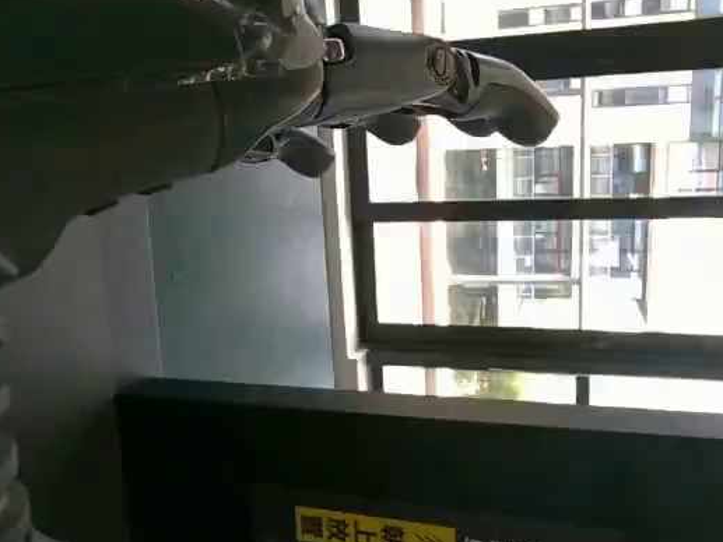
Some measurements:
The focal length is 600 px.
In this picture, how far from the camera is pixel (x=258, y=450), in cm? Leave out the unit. 33.1
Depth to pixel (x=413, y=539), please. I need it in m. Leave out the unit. 0.303
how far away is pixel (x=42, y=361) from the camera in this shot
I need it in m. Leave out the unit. 0.310
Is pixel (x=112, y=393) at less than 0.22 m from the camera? No.
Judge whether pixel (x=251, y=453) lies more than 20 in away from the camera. No.
